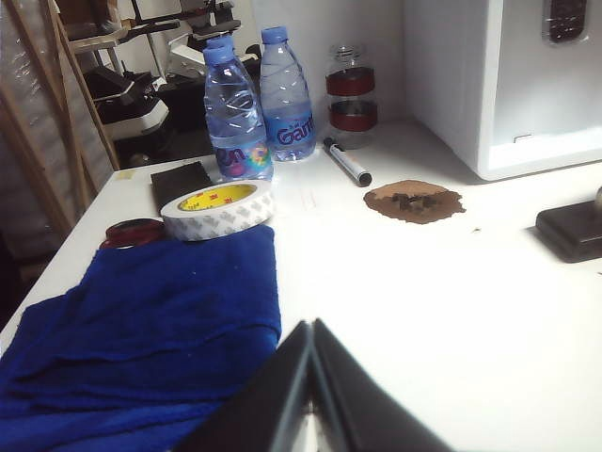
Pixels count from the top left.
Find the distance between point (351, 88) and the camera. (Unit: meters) Estimated at 0.573m.
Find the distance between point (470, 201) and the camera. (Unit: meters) Estimated at 0.435m.
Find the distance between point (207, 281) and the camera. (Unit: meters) Estimated at 0.369m.
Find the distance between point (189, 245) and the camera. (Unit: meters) Estimated at 0.423m.
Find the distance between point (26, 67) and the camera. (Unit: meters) Estimated at 1.678m.
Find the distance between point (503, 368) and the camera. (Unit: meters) Estimated at 0.271m.
